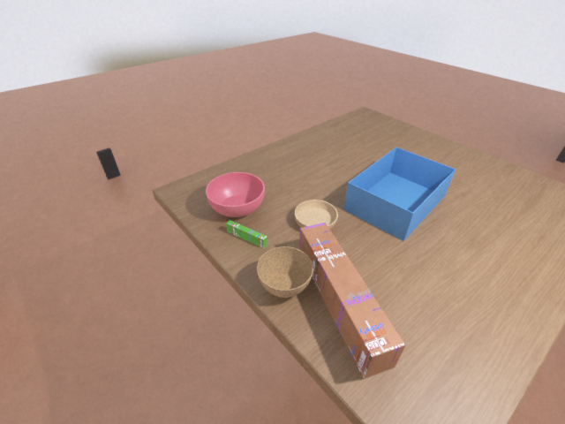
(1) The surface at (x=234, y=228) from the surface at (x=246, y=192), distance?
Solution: 11.9 centimetres
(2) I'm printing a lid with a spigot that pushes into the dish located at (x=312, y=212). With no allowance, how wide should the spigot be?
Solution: 7.9 centimetres
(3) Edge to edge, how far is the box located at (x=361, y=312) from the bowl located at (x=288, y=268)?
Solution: 0.5 centimetres
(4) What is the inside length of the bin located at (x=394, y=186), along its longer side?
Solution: 18.7 centimetres
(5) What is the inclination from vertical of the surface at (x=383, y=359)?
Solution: 0 deg
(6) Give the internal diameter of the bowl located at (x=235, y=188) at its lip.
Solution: 10.8 centimetres
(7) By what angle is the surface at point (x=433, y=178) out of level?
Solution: 90 deg
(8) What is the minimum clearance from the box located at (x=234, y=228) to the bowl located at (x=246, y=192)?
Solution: 1.0 centimetres
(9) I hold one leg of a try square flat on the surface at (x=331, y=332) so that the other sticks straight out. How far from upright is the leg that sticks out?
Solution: 0 deg
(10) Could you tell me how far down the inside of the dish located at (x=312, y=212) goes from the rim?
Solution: 1.6 centimetres
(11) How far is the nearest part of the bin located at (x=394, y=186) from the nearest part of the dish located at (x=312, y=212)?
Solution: 2.9 centimetres
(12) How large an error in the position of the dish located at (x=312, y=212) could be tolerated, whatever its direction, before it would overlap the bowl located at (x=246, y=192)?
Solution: 6.6 centimetres
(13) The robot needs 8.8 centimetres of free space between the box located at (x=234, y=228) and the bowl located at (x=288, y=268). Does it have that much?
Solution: No
